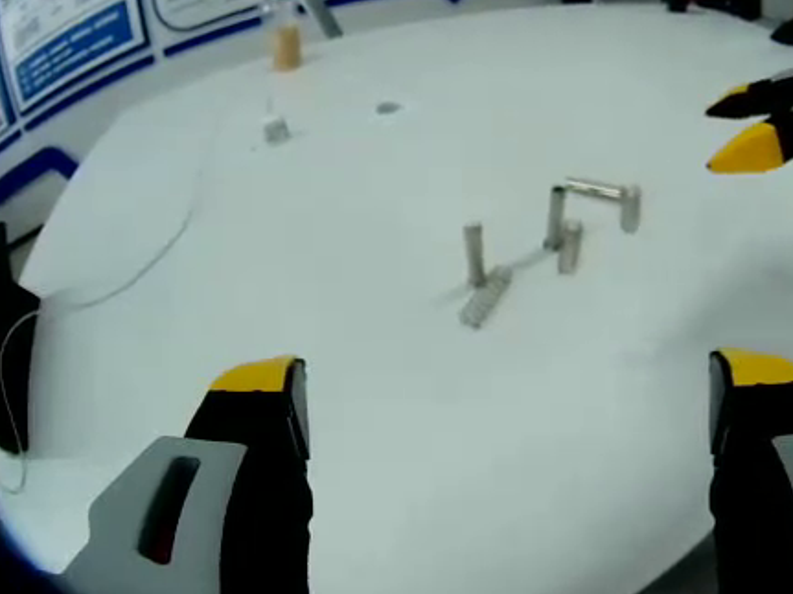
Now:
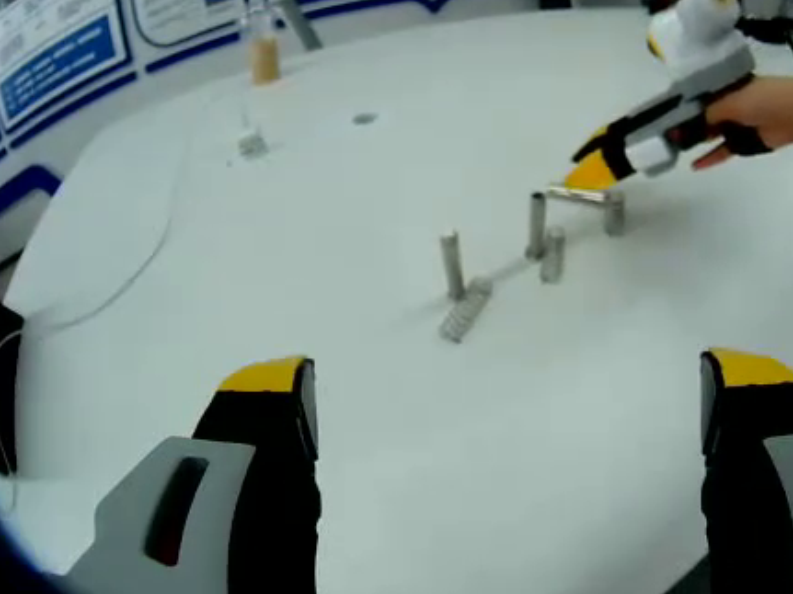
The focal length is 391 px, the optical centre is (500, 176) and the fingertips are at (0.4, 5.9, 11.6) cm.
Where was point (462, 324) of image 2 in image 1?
[483, 310]
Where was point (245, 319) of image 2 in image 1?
[263, 305]
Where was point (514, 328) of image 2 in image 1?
[532, 317]
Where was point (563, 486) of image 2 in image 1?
[575, 473]
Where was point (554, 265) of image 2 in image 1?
[571, 257]
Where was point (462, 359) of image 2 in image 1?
[481, 347]
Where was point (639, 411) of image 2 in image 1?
[650, 403]
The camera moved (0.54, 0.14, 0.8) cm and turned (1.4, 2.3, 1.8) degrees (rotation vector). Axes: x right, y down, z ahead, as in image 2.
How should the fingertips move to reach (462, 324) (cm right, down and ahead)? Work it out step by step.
Match in image 1: (483, 310)
Lens distortion: small
Corrected for the turn = (483, 310) rotated by (-1.4, -2.3, -1.8) degrees = (471, 322)
Shift in x = 471 - 462 = 9 px, too small to triangulate
Depth by eye ≈ 25.1 cm
Right of the camera ≈ -2.6 cm
Down from the camera ≈ 10.0 cm
Offset = (right, down, depth) - fingertips = (-2.6, 10.0, 25.1) - (0.4, 5.9, 11.6) = (-3.0, 4.1, 13.5) cm
Between the fingers? no
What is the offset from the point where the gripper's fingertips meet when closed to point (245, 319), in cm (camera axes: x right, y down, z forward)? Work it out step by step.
Match in image 1: (263, 305)
Lens distortion: too large to triangulate
Depth by eye ≈ 24.4 cm
Right of the camera ≈ -20.0 cm
Down from the camera ≈ 11.2 cm
Offset = (right, down, depth) - fingertips = (-20.0, 11.2, 24.4) - (0.4, 5.9, 11.6) = (-20.4, 5.3, 12.8) cm
Between the fingers? no
